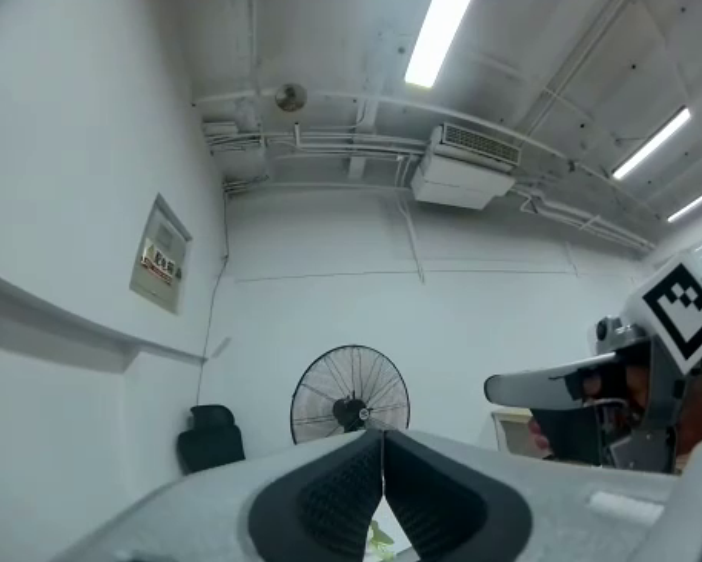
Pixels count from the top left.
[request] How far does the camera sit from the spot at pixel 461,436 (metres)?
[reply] About 1.519 m.
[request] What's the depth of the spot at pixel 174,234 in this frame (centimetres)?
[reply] About 128.5 cm.
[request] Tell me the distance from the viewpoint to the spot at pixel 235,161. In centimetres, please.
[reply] About 189.0 cm.
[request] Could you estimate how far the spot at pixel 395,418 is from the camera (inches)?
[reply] About 50.2 in.
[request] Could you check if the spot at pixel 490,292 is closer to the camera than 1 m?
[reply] No.
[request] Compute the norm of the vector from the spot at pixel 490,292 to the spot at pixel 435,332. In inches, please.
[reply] About 33.0 in.
